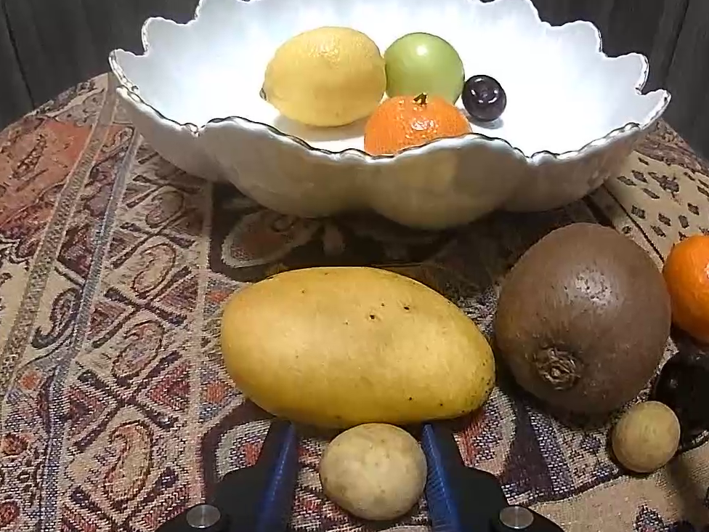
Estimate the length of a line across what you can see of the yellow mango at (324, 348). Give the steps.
Real size ≈ 7.2 cm
Opposite edges: (222, 354), (487, 339)
Apparent size = sqrt((487 - 222)^2 + (354 - 339)^2) = 265 px
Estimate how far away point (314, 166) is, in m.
0.121
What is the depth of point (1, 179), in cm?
21.4
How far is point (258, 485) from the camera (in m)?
0.088
